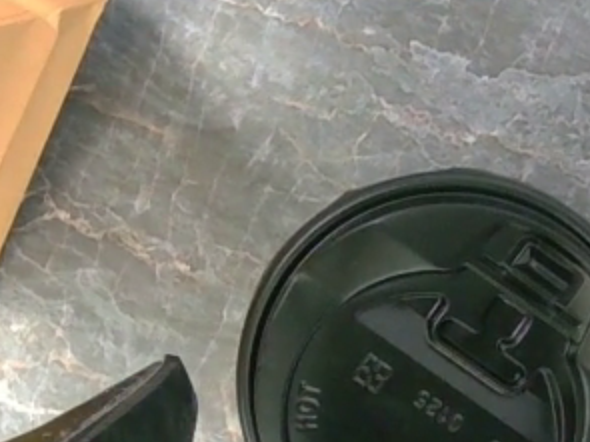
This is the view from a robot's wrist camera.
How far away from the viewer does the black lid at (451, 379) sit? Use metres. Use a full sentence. Looking through the camera, the black lid at (451, 379) is about 0.172 metres away.
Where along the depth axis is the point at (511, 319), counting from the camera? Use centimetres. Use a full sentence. In camera coordinates, the point at (511, 319) has a depth of 17.0 centimetres.
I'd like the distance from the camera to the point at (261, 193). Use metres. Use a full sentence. The estimated depth of the point at (261, 193) from the camera is 0.294 metres.
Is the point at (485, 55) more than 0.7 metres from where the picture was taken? Nope
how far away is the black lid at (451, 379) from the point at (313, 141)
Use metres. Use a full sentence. As the crow flies, the point at (313, 141) to the black lid at (451, 379) is 0.135 metres.
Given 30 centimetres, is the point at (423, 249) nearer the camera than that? Yep
